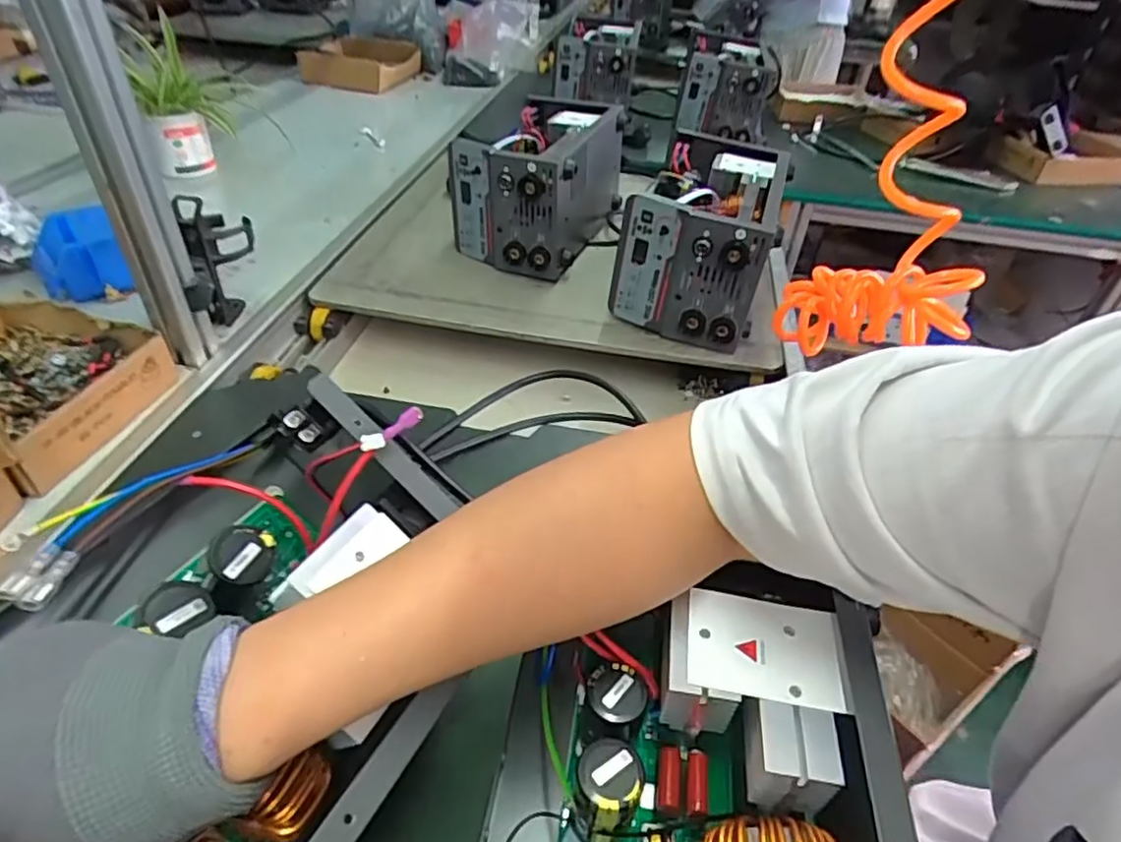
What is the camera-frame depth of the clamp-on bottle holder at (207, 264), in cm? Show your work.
Opposite edges: (200, 197), (224, 327)
Actual size across the view ≈ 14.5 cm
Size in the image = √((224 − 200)² + (327 − 197)²) = 132 px
Focal length ≈ 650 px
Distance from the camera = focal length × actual size / size in the image = 650 × 14.5 / 132 = 71.4 cm
